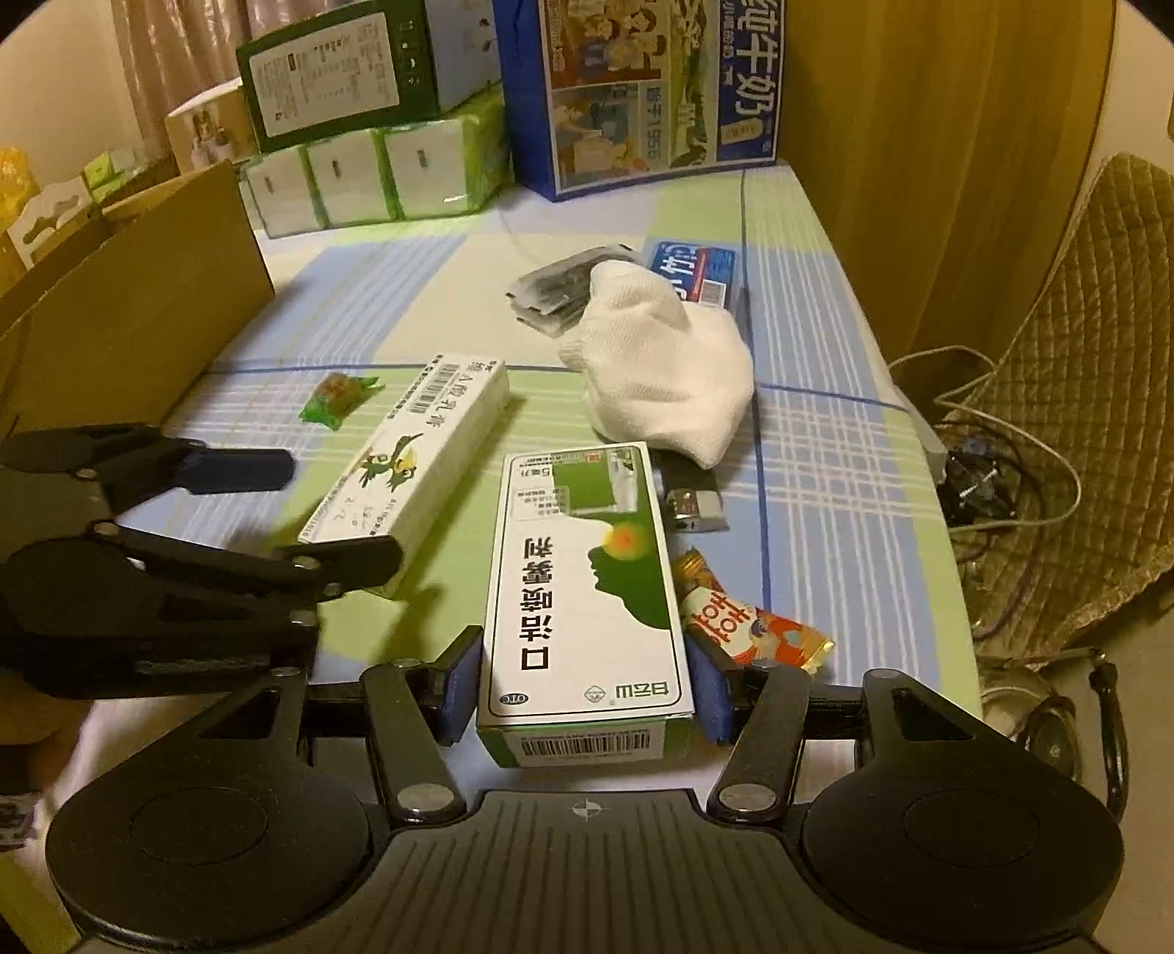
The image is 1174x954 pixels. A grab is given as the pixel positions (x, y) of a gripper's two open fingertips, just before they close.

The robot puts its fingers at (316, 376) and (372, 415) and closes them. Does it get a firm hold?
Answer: Yes

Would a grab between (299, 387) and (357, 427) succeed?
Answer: Yes

